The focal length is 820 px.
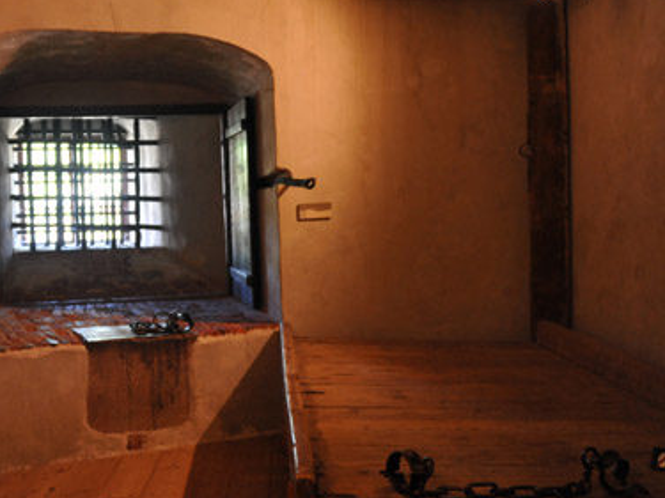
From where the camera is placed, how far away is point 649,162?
392 centimetres

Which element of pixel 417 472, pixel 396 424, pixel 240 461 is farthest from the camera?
pixel 240 461

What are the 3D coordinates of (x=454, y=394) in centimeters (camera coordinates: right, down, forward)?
(56, 66, 379)

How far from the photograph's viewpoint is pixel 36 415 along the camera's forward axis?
4507 millimetres

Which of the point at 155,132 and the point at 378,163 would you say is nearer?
the point at 378,163

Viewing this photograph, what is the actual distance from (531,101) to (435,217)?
896 mm

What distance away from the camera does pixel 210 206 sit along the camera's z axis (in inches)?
285

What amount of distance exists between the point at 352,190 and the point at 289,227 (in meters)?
0.45

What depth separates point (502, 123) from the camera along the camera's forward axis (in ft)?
17.1

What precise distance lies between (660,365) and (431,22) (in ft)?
8.17

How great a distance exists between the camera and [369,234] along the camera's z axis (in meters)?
5.12

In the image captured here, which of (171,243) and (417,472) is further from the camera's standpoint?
(171,243)

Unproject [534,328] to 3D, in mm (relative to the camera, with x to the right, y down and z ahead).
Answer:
(1246, 495, 5181)

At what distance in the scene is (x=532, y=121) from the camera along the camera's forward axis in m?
5.11

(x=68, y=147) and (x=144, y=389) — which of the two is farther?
(x=68, y=147)

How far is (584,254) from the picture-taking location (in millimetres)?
4692

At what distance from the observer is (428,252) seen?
17.0ft

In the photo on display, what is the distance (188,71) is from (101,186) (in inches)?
124

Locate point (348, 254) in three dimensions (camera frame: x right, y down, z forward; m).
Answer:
(0.10, 0.03, 5.11)

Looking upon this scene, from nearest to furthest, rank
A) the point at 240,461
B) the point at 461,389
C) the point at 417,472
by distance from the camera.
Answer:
the point at 417,472, the point at 461,389, the point at 240,461

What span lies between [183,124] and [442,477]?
537cm

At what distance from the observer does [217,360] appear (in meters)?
4.90

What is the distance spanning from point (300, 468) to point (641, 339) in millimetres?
2195
